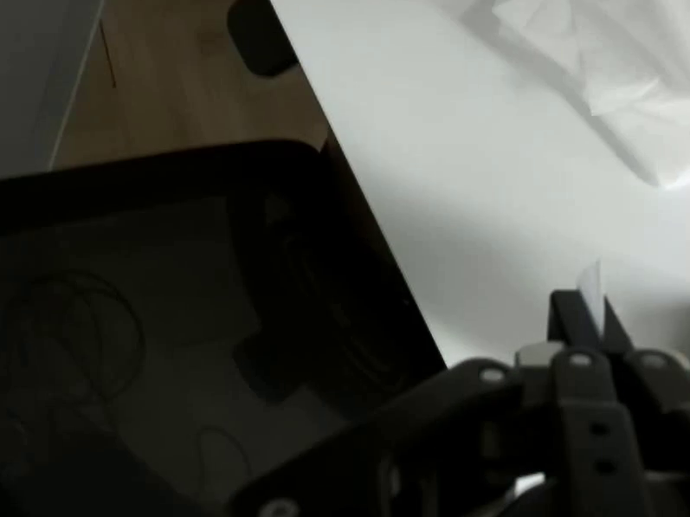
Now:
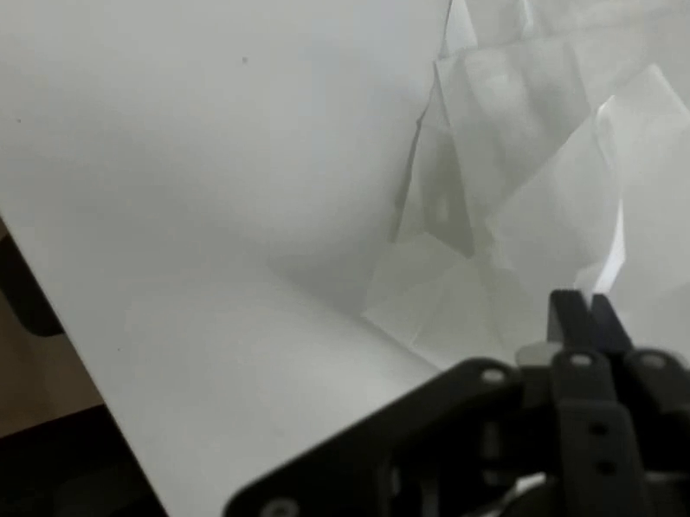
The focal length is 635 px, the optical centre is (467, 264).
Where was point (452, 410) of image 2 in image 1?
on the gripper
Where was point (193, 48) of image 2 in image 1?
out of view
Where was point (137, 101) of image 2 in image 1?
out of view
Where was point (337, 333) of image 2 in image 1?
[474, 45]
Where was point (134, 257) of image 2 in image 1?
out of view
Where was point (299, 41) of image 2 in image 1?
out of view
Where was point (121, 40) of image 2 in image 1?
out of view
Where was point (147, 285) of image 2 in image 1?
[352, 13]
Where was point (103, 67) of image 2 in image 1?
out of view
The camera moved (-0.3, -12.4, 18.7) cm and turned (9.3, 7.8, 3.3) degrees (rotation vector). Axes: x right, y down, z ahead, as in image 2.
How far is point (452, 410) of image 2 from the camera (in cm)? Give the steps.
In image 1: it moves with the camera, so can't triangulate
Estimated depth ~ 10.9 cm
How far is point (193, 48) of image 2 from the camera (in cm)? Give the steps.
In image 1: out of view, so can't triangulate
Estimated depth ~ 32.6 cm
